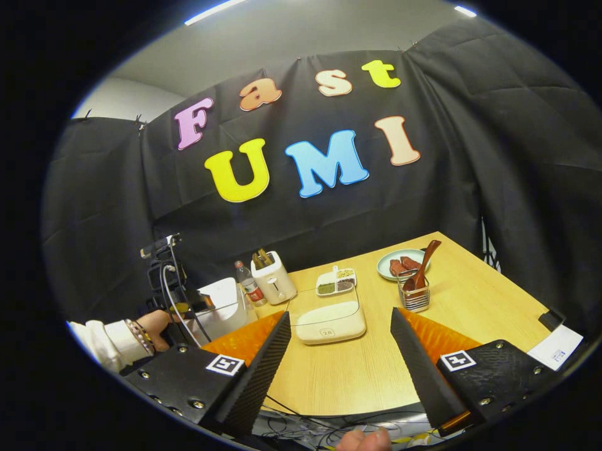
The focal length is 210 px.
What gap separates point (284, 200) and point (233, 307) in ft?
1.885

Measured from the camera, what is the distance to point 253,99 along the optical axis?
2.637ft

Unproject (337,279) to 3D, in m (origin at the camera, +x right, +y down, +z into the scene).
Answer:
(0.135, 0.239, 0.746)

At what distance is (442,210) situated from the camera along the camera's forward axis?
83.2cm

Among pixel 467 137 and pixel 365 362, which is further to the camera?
pixel 467 137

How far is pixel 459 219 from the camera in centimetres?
77.5

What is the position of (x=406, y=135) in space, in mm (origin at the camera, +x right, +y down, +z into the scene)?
(489, -509, 789)

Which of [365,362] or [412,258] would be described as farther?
[412,258]

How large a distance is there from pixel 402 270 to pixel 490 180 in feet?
2.085

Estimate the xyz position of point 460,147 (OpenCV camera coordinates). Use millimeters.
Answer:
(754, -455, 681)

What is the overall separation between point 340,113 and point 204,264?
1115 millimetres

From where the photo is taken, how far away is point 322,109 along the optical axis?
2.644ft

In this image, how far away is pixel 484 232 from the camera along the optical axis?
72.8 centimetres

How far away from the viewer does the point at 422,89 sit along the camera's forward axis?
2.261ft

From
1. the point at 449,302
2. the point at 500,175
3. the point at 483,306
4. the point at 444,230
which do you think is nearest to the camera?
the point at 483,306

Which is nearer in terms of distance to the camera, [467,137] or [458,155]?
[467,137]

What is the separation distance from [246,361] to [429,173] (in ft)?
3.422

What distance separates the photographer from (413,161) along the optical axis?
2.684 feet

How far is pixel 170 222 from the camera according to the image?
3.049 feet

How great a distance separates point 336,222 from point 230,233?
52.4 cm

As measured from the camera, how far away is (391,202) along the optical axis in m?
0.880

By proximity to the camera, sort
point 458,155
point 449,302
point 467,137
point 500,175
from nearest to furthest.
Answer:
point 449,302
point 500,175
point 467,137
point 458,155

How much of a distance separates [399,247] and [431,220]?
276 millimetres
